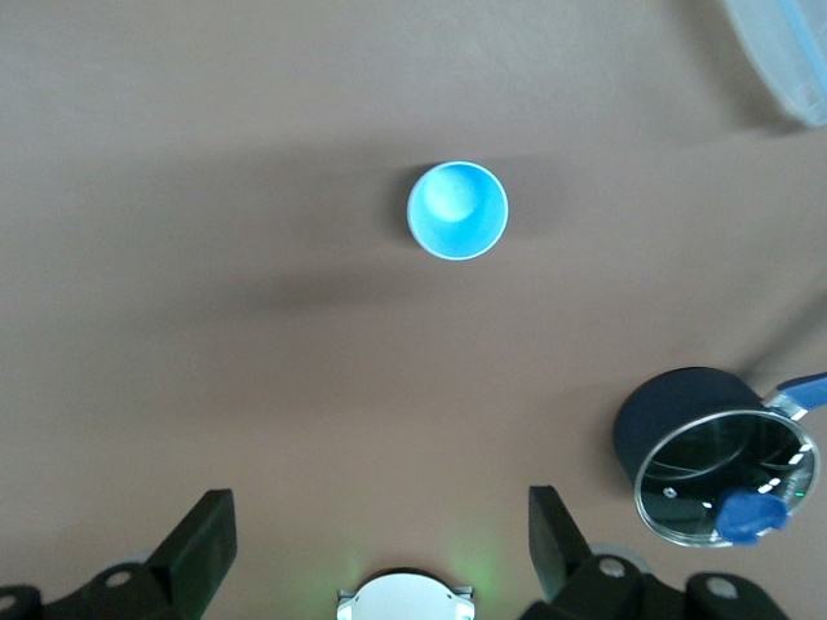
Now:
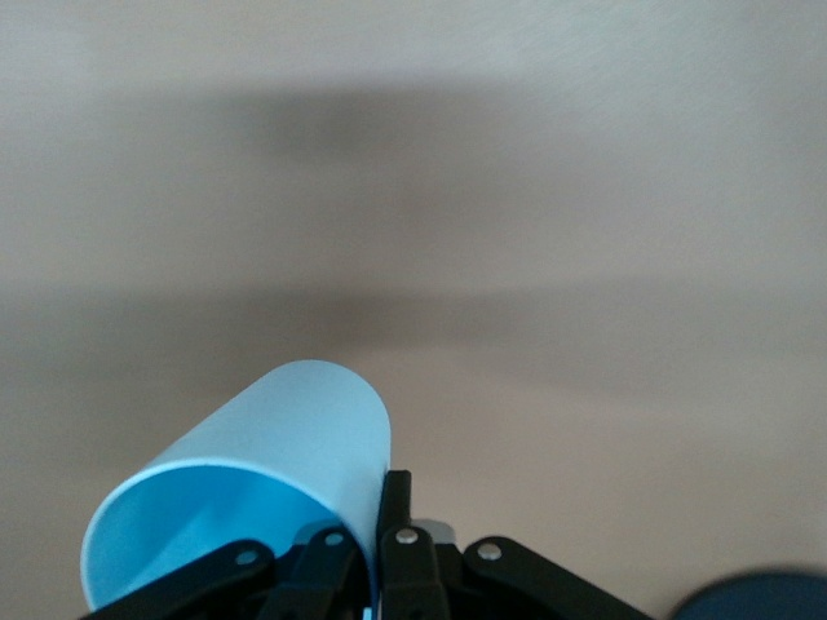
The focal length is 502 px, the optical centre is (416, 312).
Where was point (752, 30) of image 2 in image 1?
[609, 25]
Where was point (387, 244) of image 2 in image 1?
[420, 162]
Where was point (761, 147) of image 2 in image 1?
[625, 87]
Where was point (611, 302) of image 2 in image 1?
[555, 187]
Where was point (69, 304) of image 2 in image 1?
[220, 220]
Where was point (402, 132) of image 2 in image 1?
[426, 93]
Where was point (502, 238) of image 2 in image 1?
[487, 152]
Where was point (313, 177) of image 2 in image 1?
[376, 124]
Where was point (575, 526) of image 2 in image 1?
[550, 349]
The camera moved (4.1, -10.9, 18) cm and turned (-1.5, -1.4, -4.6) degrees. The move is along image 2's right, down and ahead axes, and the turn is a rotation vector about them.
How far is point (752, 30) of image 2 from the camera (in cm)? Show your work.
In image 1: (609, 25)
Lens distortion: small
Without the rotation = (609, 25) rotated by (1.5, 1.4, 4.6) degrees = (650, 22)
Disparity in x = 650 - 752 = -102 px
Pixels from centre = 650 - 416 = 234 px
Depth = (focal length · move right - pixels from centre · move ahead) / disparity = (502 · 4.1 - 234 · 18) / (-102) = (2058.2 - 4212) / (-102) = -2153.8 / (-102) = 21.1 cm
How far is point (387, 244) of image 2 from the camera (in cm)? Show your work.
In image 1: (420, 162)
Lens distortion: small
Without the rotation = (420, 162) rotated by (1.5, 1.4, 4.6) degrees = (445, 149)
Disparity in y = 149 - 244 = -95 px
Pixels from centre = 149 - 312 = -163 px
Depth = (focal length · move down - pixels from centre · move ahead) / disparity = (502 · (-10.9) - (-163) · 18) / (-95) = (-5471.8 - (-2934)) / (-95) = -2537.8 / (-95) = 26.7 cm
